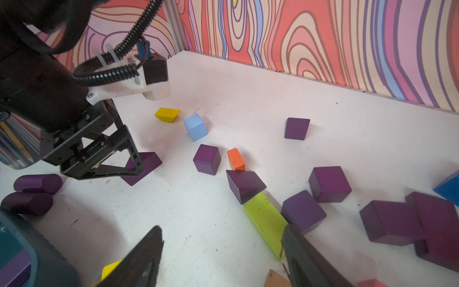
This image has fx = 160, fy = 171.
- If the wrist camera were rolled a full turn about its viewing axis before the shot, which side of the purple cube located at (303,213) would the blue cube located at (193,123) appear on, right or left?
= left
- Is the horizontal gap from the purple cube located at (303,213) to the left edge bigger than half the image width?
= yes
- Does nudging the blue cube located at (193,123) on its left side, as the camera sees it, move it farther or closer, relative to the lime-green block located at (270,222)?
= closer
